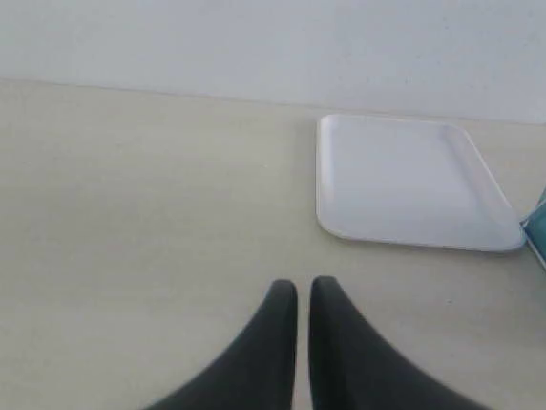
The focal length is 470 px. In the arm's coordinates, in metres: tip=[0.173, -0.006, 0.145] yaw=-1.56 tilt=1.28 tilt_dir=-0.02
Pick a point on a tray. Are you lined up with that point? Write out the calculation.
Tray: at (406, 183)
Where the gripper would land if lowered straight down: below the image
Offset right in the image ~ 0.129 m
Offset up in the image ~ 0.351 m
Image right, in the arm's axes = (cos(yaw), sin(yaw)) = (cos(-1.56), sin(-1.56)) = (0.011, -1.000)
Image up, in the arm's axes = (-sin(yaw), cos(yaw)) = (1.000, 0.011)
Move = offset right * image right + offset up * image up = 0.129 * (0.011, -1.000) + 0.351 * (1.000, 0.011) = (0.352, -0.125) m
Target = tip + move = (0.173, -0.006) + (0.352, -0.125) = (0.525, -0.131) m
Length of the move = sqrt(0.352**2 + (-0.125)**2) = 0.374 m
Lined up (within 0.02 m)? 0.374 >= 0.02, so no
